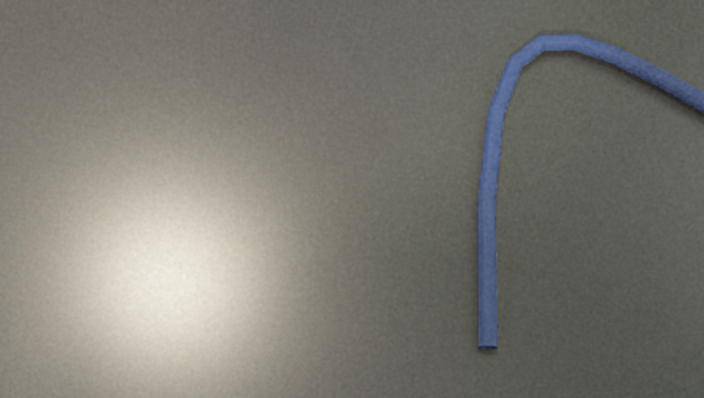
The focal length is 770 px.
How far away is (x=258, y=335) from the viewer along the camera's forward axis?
6.05 inches

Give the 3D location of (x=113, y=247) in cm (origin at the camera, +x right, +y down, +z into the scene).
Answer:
(-5.0, 1.0, 15.8)

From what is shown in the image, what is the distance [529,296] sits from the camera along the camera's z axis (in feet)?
0.531

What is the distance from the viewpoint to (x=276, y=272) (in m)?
0.159

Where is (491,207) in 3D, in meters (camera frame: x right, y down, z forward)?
(0.030, 0.002, 0.165)

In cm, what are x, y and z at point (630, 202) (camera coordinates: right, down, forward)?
(6.2, 0.1, 17.3)

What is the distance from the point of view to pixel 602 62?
18.7 centimetres

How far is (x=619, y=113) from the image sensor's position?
0.596 feet

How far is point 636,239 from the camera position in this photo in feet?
0.556

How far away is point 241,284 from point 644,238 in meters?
0.088

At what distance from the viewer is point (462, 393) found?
0.501ft

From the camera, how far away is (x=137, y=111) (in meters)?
0.171

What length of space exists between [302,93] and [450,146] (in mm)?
36

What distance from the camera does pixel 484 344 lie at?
15.3 centimetres

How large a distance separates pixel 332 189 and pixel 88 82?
6.0 centimetres

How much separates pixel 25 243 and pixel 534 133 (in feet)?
0.373
